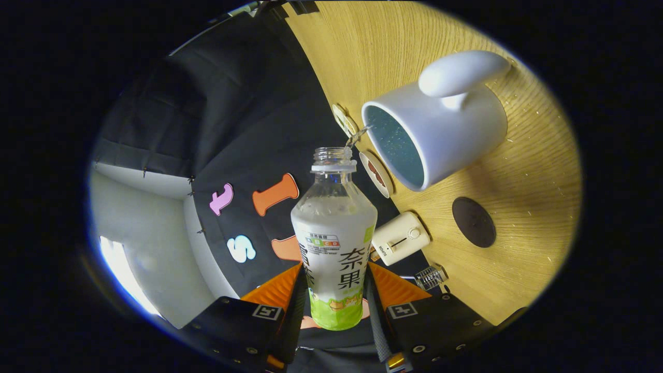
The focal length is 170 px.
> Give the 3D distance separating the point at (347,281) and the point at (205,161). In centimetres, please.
159.0 cm
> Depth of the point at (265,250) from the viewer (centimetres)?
86.0 cm
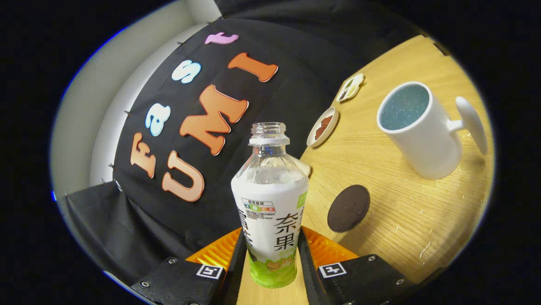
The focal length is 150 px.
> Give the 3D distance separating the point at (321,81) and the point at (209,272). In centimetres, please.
96.1 cm
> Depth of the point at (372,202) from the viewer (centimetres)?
18.7 cm
